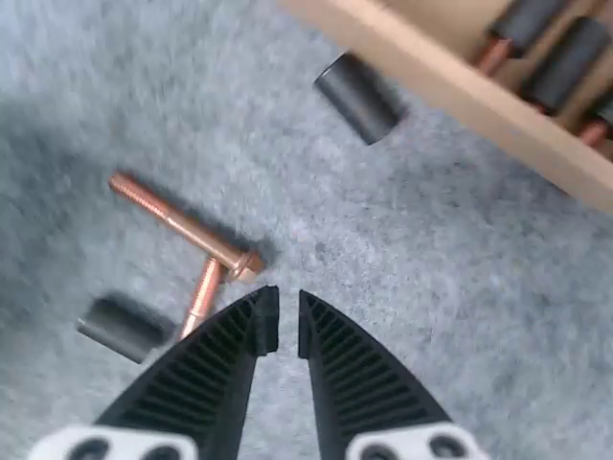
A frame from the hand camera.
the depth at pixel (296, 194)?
198 mm.

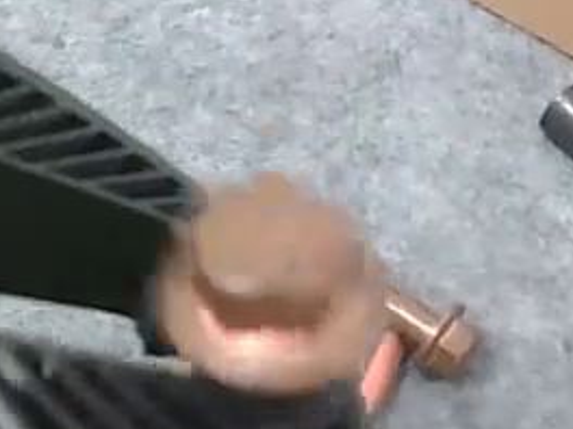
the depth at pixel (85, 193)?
105 mm.

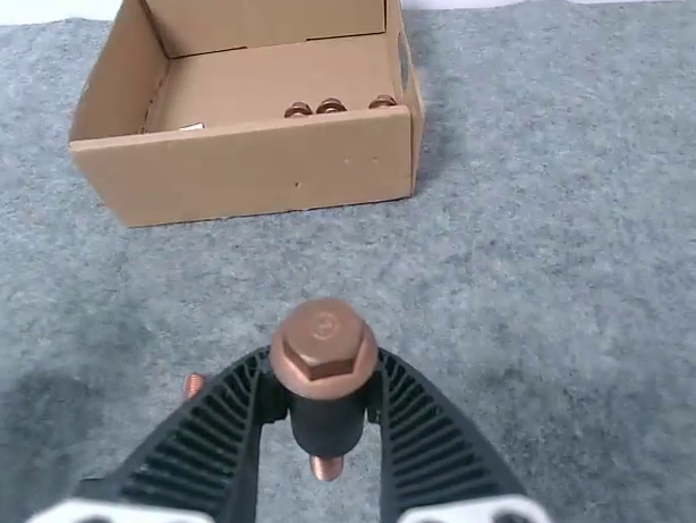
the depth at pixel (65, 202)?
339 mm.

